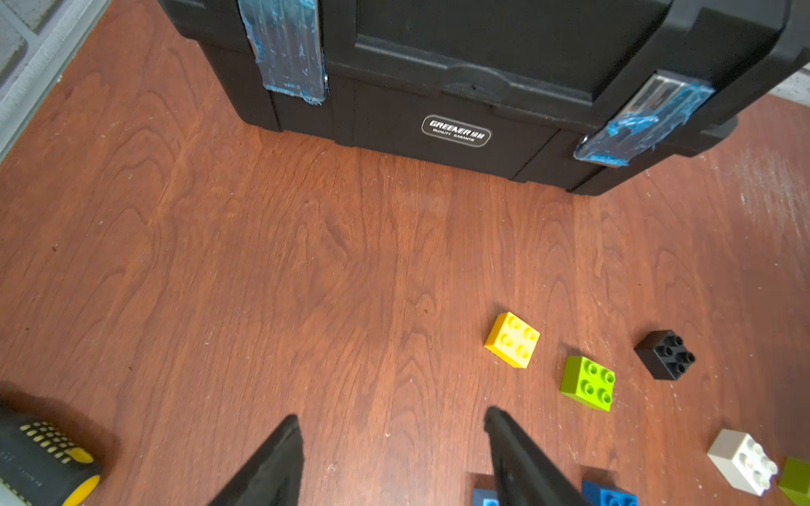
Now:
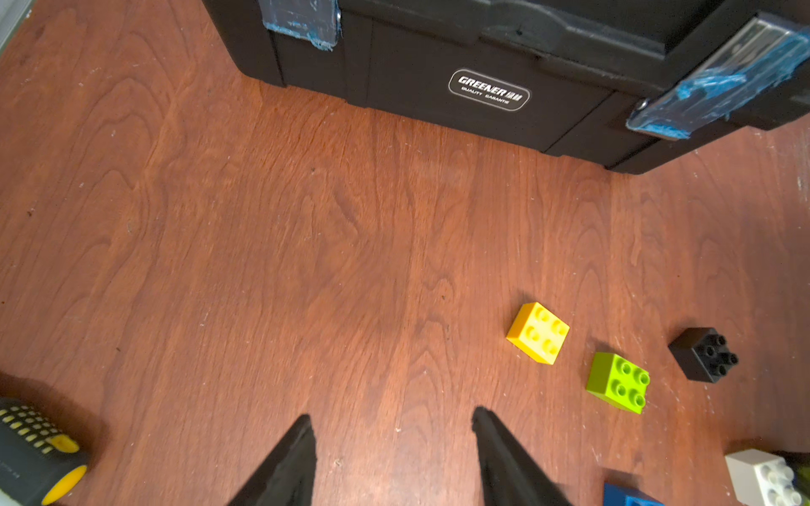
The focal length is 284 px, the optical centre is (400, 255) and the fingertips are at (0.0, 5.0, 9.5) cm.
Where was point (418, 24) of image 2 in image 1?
[391, 83]
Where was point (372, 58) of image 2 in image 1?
[355, 109]
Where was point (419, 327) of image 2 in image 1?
[405, 339]
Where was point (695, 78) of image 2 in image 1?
[619, 119]
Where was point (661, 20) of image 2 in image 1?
[585, 76]
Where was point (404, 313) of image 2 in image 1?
[391, 326]
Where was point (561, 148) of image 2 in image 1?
[525, 176]
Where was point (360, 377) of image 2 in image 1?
[351, 386]
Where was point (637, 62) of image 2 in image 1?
[571, 107]
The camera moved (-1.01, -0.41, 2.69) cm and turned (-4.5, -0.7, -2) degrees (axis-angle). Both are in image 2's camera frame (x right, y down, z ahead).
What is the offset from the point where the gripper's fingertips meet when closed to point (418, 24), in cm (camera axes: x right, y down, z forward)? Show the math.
Match in image 1: (391, 83)
Lens distortion: small
Corrected for the turn = (391, 83) rotated by (4.5, 0.7, 2) degrees = (401, 51)
Parallax in y = 51 - 24 = 27 px
Pixels from centre = 51 - 255 = -204 px
Depth = (focal length · move down - pixels from centre · move ahead) / parallax = (284 · (-0.41) - (-204) · 2.69) / 27 = (-116.44 - (-548.76)) / 27 = 432.32 / 27 = 16.0 cm
Right of the camera ≈ 1.0 cm
Down from the camera ≈ -12.3 cm
Offset = (right, down, depth) - fingertips = (1.0, -12.3, 16.0) - (0.0, 5.0, 9.5) = (1.0, -17.3, 6.5) cm
Between the fingers? no
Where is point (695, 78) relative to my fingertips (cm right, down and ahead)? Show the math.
Match in image 1: (619, 119)
Lens distortion: small
Corrected for the turn = (619, 119) rotated by (4.5, 0.7, 2) degrees = (639, 97)
Parallax in x = 639 - 695 = -56 px
Pixels from centre = 639 - 400 = 239 px
Depth = (focal length · move right - pixels from centre · move ahead) / parallax = (284 · (-1.01) - 239 · 2.69) / (-56) = (-286.84 - 642.91) / (-56) = -929.75 / (-56) = 16.6 cm
Right of the camera ≈ 17.3 cm
Down from the camera ≈ -9.8 cm
Offset = (right, down, depth) - fingertips = (17.3, -9.8, 16.6) - (0.0, 5.0, 9.5) = (17.3, -14.8, 7.1) cm
Between the fingers? no
